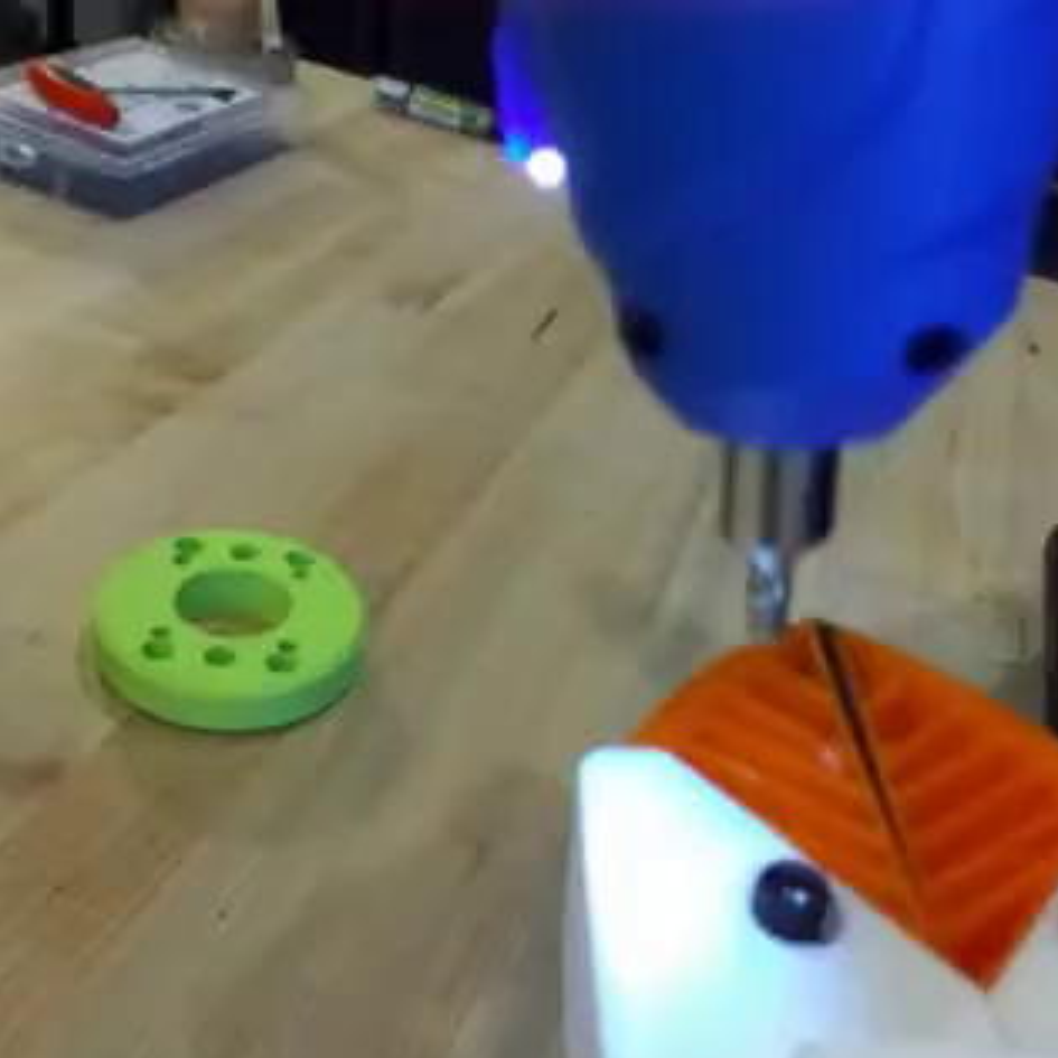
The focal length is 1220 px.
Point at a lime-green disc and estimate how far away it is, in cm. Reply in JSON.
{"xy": [230, 616], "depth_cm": 42.4}
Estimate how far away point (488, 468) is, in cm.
54.3
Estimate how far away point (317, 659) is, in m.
0.390
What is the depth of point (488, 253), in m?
0.741
